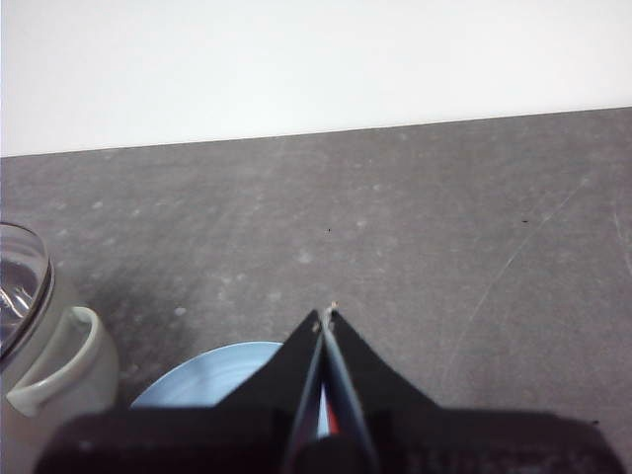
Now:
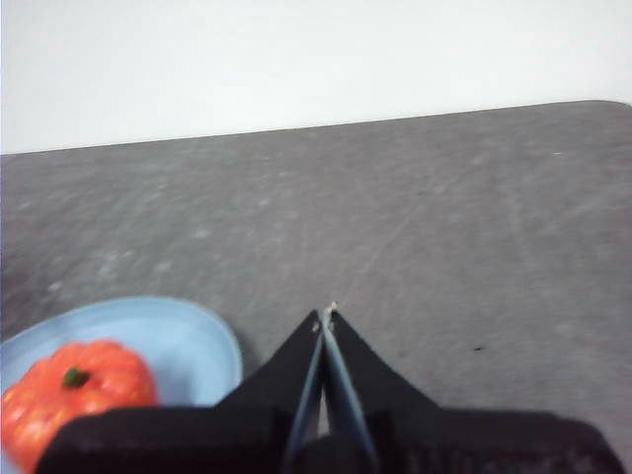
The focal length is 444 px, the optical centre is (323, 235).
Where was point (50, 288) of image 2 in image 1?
[177, 313]
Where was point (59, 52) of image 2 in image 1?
[157, 54]
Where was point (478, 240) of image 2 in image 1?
[592, 288]
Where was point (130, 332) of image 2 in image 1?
hidden
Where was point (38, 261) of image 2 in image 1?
[161, 279]
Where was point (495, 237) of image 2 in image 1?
[610, 285]
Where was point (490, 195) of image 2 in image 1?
[602, 228]
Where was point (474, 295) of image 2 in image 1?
[591, 358]
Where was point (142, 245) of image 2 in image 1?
[252, 268]
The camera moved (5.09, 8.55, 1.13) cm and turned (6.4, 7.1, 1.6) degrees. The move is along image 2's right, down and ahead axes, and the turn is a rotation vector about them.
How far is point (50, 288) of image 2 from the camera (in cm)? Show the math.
In image 1: (177, 313)
Lens distortion: small
With the camera's turn undone = (177, 313) rotated by (-6.4, -7.1, -1.6) degrees = (111, 376)
Disparity in y = 376 - 288 = 88 px
Pixels from centre = 376 - 235 = 141 px
Depth = (focal length * move down - pixels from centre * move ahead) / disparity = (444 * 8.55 - 141 * 1.13) / 88 = (3796.2 - 159.33) / 88 = 3636.87 / 88 = 41.3 cm
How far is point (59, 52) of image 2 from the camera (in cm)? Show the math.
In image 1: (157, 54)
Lens distortion: small
With the camera's turn undone = (157, 54) rotated by (-6.4, -7.1, -1.6) degrees = (94, 107)
Disparity in y = 107 - 52 = 55 px
Pixels from centre = 107 - 235 = -128 px
Depth = (focal length * move down - pixels from centre * move ahead) / disparity = (444 * 8.55 - (-128) * 1.13) / 55 = (3796.2 - (-144.64)) / 55 = 3940.84 / 55 = 71.7 cm
